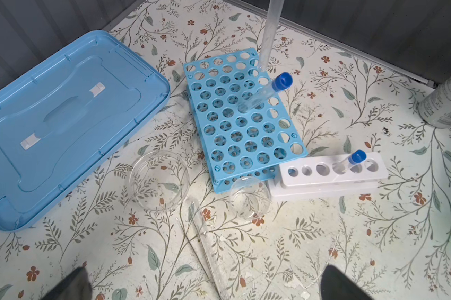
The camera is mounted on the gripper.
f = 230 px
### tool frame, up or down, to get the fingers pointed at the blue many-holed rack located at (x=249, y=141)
down

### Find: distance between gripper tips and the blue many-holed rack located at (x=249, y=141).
241 millimeters

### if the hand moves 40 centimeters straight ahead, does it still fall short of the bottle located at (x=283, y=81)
nope

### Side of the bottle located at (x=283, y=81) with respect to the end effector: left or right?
right

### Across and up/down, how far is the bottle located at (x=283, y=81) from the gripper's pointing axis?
right: 86 millimeters, up: 36 millimeters

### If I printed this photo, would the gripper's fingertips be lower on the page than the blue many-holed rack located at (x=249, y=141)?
yep

